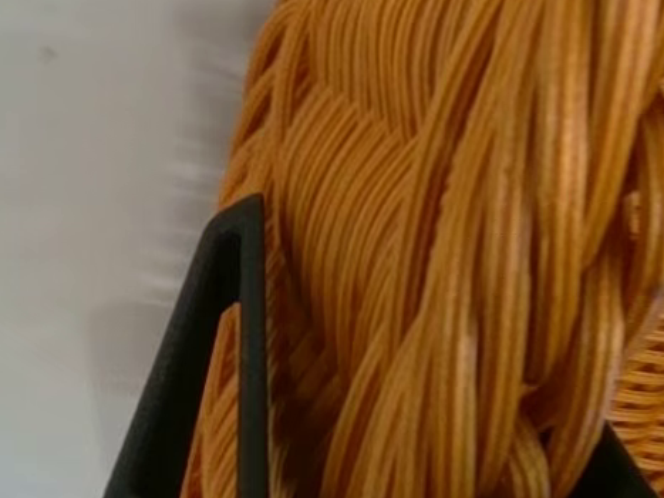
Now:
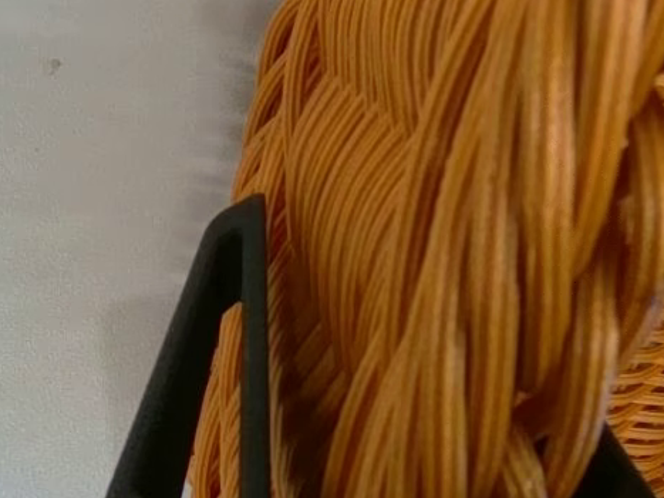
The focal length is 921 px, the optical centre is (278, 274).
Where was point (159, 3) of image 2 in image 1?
[153, 6]
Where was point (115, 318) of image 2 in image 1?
[98, 313]
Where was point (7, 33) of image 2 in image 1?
[2, 30]
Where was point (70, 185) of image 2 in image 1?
[58, 182]
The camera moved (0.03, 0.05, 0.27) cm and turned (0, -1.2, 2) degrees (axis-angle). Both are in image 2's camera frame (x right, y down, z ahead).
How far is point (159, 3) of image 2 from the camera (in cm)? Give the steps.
Same point in image 1: (153, 6)
Lens distortion: small
Without the rotation = (153, 6) rotated by (0, 1.2, -2) degrees = (163, 11)
Disparity in y = 11 - 3 = 8 px, too small to triangulate
Depth: about 14.1 cm
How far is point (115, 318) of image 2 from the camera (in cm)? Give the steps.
Same point in image 1: (98, 313)
Lens distortion: small
Without the rotation = (98, 313) rotated by (0, 1.2, -2) degrees = (119, 319)
Disparity in x = 119 - 115 = 4 px, too small to triangulate
Depth: about 16.6 cm
